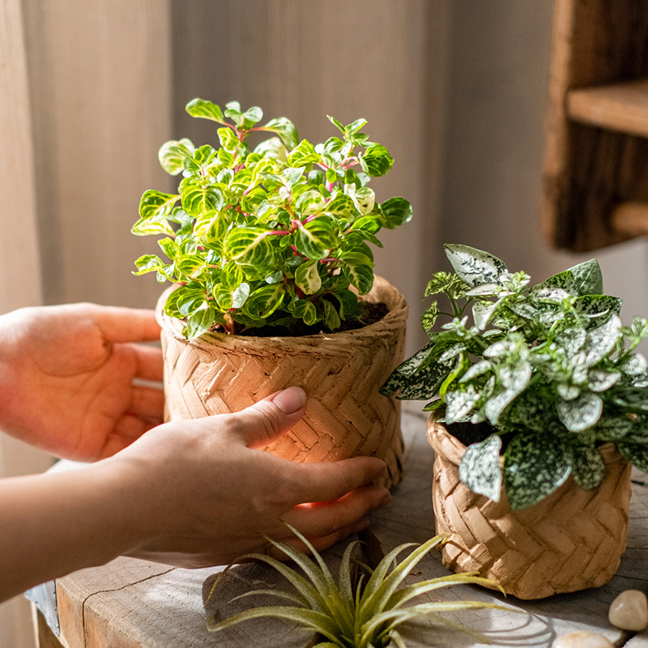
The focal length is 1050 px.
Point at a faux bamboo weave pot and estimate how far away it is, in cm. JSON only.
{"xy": [304, 367], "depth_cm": 60.8}
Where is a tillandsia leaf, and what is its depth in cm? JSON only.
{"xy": [282, 612], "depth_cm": 54.9}
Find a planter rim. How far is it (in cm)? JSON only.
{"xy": [306, 341], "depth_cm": 60.3}
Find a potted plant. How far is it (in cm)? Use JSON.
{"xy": [278, 280], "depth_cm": 60.1}
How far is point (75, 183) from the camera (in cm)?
86.2
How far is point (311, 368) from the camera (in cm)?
60.9
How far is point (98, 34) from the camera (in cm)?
83.5
